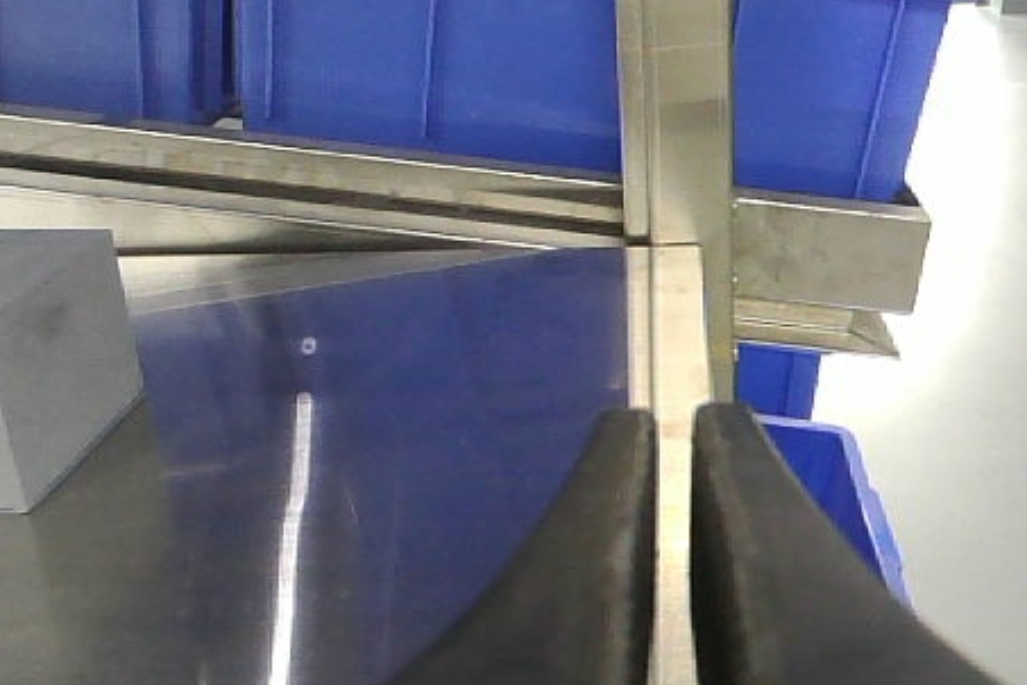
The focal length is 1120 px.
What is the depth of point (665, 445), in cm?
45.8
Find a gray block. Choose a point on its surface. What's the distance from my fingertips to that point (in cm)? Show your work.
Where the fingertips would meet: at (664, 484), depth ≈ 12.0 cm
Gray block: at (39, 357), depth ≈ 43.4 cm
Forward = object depth − fingertip depth = 43.4 − 12.0 = 31.4 cm
Right of the fingertips ≈ -23.9 cm
Down from the fingertips ≈ 2.8 cm
Distance = √(forward² + right² + down²) = √(31.4² + (-23.9)² + 2.8²) = 39.6 cm
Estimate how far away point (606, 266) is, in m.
0.637
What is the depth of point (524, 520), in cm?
41.4
